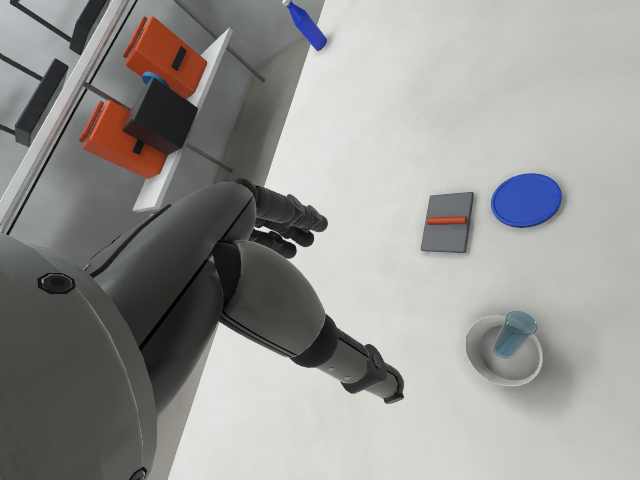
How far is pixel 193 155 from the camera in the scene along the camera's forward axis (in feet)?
10.905

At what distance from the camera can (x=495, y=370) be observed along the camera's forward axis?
0.462 m

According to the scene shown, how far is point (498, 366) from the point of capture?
0.461m

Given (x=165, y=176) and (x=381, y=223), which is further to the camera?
(x=165, y=176)

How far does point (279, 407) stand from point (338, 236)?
0.462m

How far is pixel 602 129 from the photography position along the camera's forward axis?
1.579 ft

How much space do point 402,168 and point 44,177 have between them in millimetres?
3077

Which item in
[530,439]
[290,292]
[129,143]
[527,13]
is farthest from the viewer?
[129,143]

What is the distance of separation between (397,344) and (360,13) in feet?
4.038

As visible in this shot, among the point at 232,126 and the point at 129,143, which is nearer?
the point at 129,143

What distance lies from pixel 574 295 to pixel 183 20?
4.225 meters

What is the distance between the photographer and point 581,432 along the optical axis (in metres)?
0.381

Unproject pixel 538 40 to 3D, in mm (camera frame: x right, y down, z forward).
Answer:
(463, -423, 609)

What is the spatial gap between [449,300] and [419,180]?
0.291 metres

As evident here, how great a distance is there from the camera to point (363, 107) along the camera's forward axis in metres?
0.915

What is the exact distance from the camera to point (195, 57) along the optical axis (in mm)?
2305

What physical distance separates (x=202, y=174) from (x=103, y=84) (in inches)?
46.26

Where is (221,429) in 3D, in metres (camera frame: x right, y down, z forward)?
(-0.285, 0.548, 0.830)

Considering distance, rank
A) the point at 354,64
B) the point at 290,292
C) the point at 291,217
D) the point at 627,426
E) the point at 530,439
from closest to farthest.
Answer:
the point at 290,292
the point at 291,217
the point at 627,426
the point at 530,439
the point at 354,64

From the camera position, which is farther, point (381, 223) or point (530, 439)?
point (381, 223)

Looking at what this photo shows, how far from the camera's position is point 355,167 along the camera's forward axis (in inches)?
33.19

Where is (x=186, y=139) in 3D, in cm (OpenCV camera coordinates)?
(-97.9, -73.7, 210.8)

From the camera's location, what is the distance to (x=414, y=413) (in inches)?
20.40
